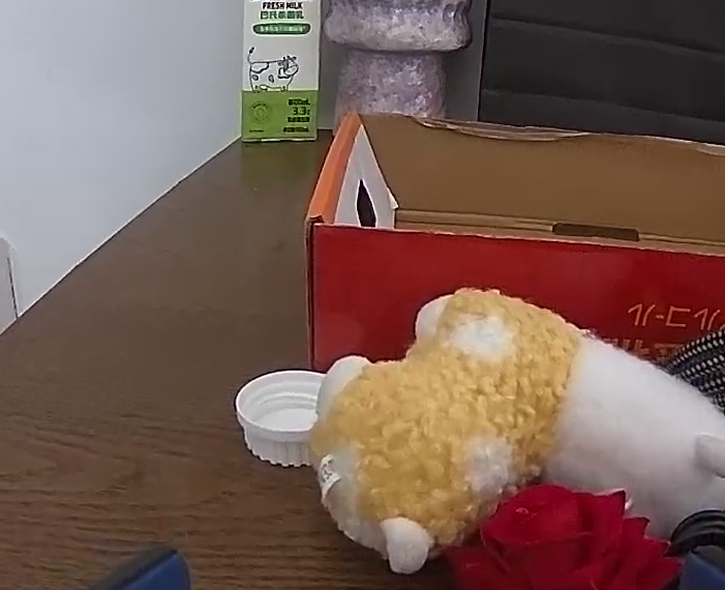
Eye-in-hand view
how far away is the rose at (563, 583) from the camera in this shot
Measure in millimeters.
Maybe 176 mm.
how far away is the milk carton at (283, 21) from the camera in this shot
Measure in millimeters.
Maybe 687 mm.
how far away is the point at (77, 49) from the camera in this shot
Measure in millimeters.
Maybe 825 mm.
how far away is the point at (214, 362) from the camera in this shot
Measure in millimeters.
Maybe 335 mm.
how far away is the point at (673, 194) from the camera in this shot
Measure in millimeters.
Maybe 493 mm.
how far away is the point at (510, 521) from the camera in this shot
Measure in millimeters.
Maybe 191 mm.
